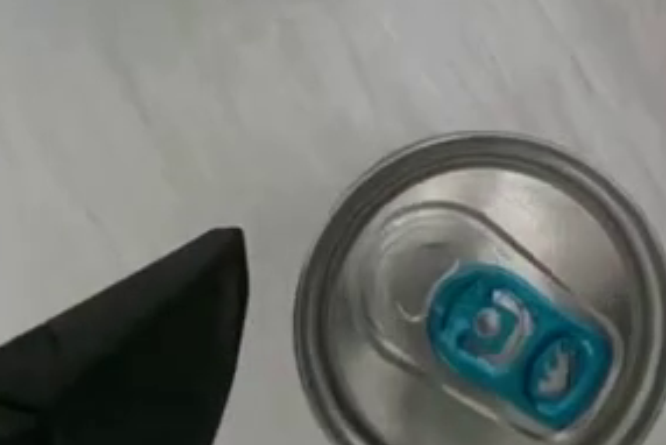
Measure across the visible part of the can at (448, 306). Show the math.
Real span ≈ 12.0 cm
Endpoints: (317, 241), (657, 411)
Apparent span = √((657 − 317)² + (411 − 241)²) = 380 px
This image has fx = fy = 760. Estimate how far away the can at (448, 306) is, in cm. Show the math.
Distance from the camera = focal length × real span ÷ apparent span = 760 × 12.0 ÷ 380 = 24.0 cm
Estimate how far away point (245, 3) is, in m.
0.242
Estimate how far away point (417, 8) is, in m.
0.244
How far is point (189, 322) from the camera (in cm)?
8.2
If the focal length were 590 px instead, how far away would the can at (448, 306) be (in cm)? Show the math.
Distance from the camera = focal length × real span ÷ apparent span = 590 × 12.0 ÷ 380 = 18.6 cm
